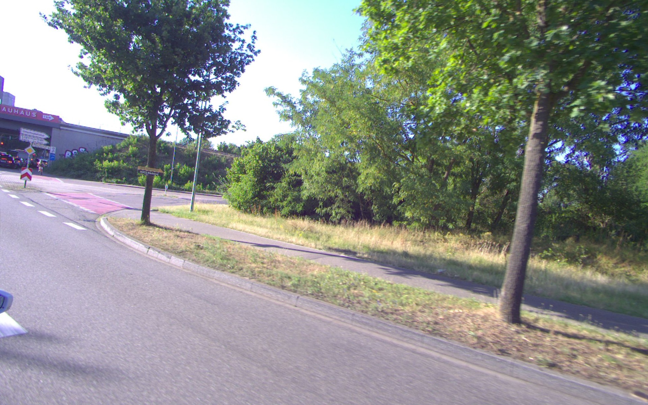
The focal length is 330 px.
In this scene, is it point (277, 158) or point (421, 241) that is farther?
point (277, 158)

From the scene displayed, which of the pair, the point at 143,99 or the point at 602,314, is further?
the point at 143,99

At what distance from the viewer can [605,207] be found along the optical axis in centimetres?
2052

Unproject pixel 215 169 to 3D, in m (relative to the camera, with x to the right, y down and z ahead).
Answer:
(-17.13, -6.26, 51.67)

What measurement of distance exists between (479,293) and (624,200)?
20.0 meters

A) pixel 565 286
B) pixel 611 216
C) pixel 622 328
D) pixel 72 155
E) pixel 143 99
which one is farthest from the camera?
pixel 72 155

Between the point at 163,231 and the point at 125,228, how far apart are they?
41.8 inches

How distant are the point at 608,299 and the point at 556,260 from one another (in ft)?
16.8

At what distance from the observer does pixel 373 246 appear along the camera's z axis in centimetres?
1217

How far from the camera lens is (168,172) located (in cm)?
4527

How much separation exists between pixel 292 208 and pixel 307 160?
3.18 metres

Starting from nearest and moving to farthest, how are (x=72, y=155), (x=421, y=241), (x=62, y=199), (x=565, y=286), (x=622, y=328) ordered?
1. (x=622, y=328)
2. (x=565, y=286)
3. (x=421, y=241)
4. (x=62, y=199)
5. (x=72, y=155)

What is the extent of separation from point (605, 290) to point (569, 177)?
10.00 meters

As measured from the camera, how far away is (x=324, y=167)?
659 inches

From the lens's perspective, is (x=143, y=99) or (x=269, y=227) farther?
(x=269, y=227)

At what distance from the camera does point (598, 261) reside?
1195 centimetres

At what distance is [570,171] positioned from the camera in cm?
1761

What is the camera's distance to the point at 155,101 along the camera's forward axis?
1015 cm

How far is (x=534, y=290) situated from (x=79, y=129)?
58.7 meters

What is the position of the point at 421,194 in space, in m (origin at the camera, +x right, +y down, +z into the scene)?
(4.18, -0.72, 14.59)

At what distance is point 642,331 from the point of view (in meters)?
5.60

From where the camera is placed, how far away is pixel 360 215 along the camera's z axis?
2138 cm

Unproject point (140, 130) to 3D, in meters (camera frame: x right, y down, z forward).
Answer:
(-6.09, -2.57, 10.97)
